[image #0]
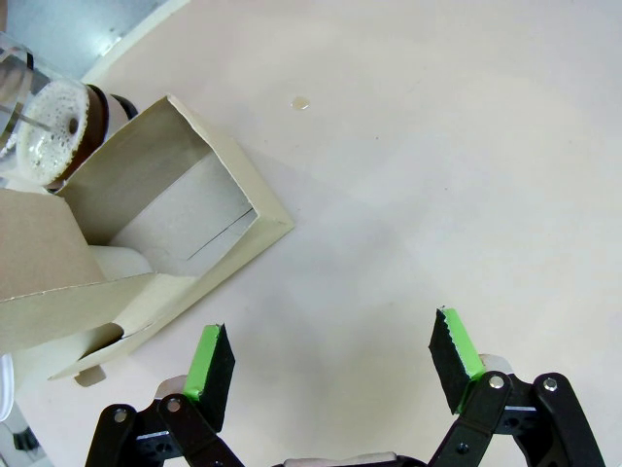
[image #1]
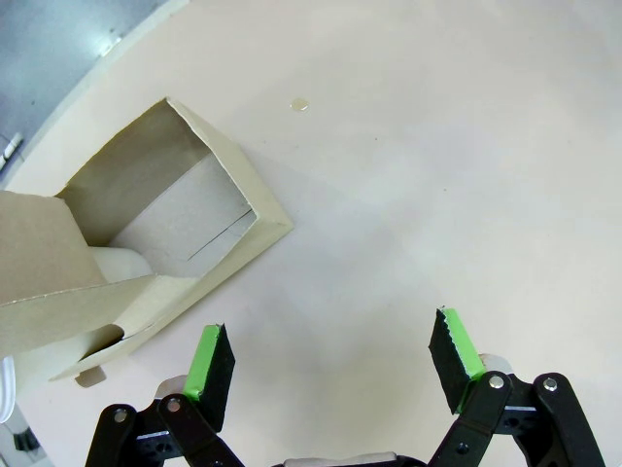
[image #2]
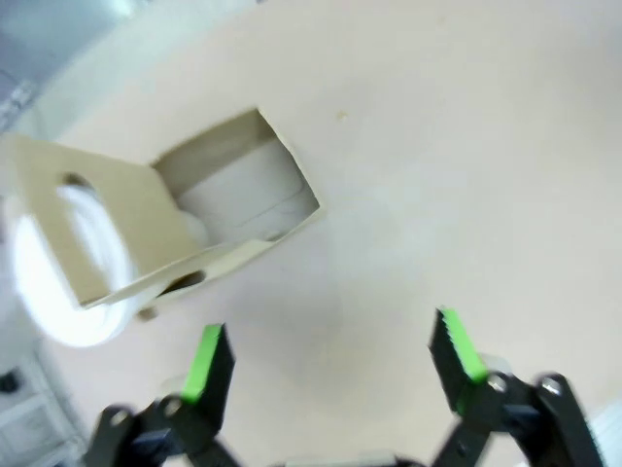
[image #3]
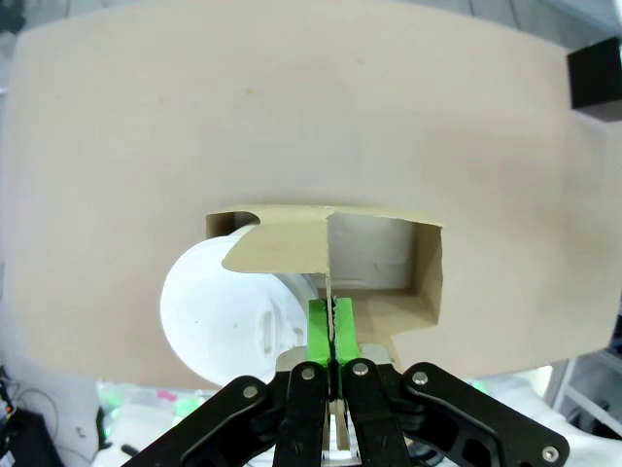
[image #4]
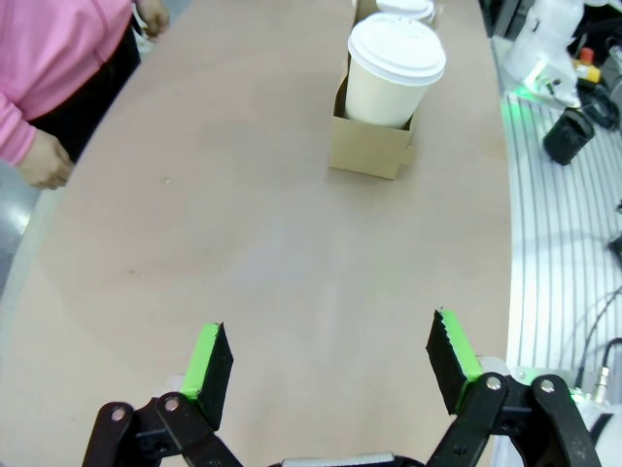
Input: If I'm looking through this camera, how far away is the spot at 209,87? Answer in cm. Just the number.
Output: 49.2
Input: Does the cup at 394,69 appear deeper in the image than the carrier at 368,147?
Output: nope
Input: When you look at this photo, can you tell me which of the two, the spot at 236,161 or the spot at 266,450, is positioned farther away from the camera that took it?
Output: spot at 236,161
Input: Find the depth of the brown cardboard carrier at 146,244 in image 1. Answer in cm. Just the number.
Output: 26.3
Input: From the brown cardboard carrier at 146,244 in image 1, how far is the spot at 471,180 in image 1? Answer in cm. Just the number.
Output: 25.3
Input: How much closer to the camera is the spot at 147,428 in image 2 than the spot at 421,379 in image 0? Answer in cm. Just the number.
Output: 14.2
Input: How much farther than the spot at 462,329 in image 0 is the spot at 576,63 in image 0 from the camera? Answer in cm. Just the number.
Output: 10.7
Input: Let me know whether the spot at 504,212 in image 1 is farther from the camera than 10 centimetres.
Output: yep
